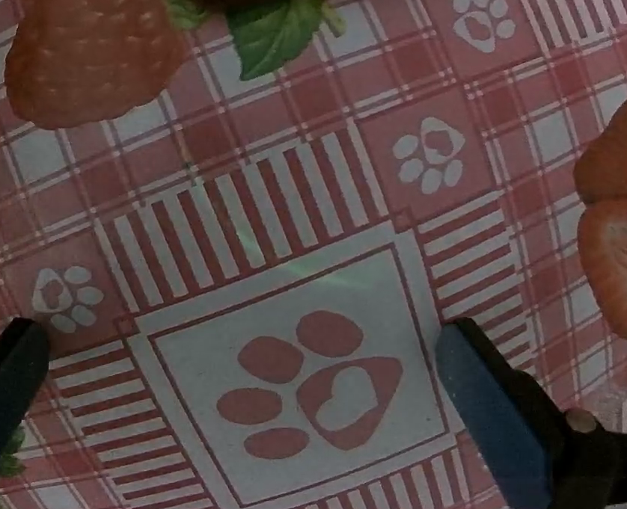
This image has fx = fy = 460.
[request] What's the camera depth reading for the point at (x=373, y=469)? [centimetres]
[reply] 26.1 cm
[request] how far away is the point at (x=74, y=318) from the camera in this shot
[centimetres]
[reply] 21.7 cm
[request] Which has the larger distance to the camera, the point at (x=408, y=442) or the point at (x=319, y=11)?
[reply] the point at (x=408, y=442)
